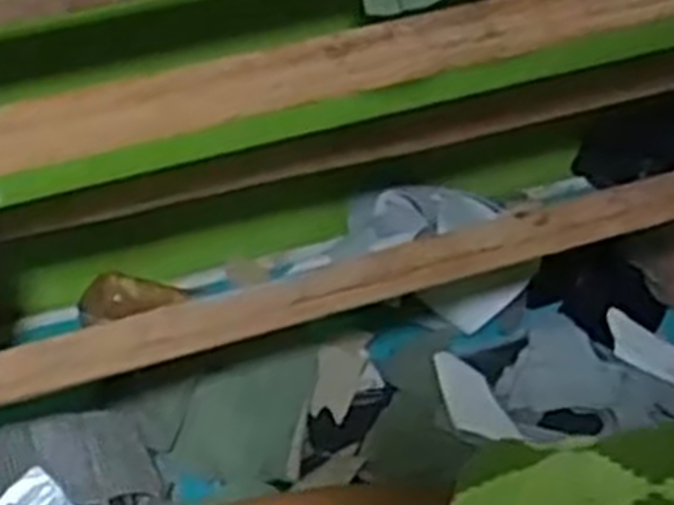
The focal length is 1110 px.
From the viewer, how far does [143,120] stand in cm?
64.9

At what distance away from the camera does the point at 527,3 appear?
732 mm

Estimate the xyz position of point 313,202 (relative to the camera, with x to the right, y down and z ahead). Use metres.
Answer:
(-0.025, -0.053, 1.169)

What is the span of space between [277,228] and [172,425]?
27.1 centimetres

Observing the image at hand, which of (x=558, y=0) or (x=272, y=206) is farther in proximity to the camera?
(x=272, y=206)

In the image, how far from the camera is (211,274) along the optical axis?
1.20m

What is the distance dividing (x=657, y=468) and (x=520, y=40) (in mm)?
414

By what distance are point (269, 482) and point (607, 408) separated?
310 millimetres

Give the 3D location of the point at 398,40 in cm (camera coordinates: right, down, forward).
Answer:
(3.8, -13.4, 69.6)

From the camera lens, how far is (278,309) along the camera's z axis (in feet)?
2.63

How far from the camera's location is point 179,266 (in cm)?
118.3

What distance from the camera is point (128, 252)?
3.766 feet

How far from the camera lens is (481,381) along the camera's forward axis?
1026 mm

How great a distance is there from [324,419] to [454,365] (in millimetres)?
131

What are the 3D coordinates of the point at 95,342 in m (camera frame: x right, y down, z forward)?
(-0.167, 0.062, 0.758)

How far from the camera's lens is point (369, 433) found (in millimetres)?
993

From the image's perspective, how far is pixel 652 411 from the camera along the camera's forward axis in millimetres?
1029

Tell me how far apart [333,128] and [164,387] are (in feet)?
0.94

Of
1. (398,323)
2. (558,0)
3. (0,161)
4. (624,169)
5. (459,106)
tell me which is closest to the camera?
(0,161)

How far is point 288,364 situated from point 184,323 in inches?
10.31

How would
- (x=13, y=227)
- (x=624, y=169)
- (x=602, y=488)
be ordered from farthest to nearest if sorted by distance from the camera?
(x=624, y=169) > (x=13, y=227) > (x=602, y=488)

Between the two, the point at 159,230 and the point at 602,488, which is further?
the point at 159,230

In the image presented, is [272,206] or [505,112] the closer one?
[505,112]
